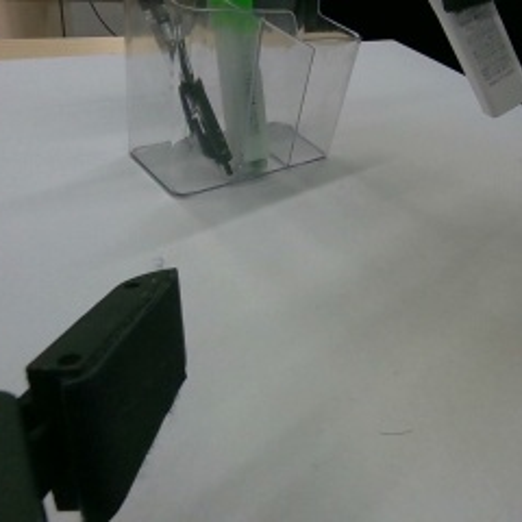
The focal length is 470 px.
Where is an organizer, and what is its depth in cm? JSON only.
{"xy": [238, 70], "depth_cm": 24.0}
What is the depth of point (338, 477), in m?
0.17
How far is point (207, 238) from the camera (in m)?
0.25
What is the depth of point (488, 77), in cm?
20.7
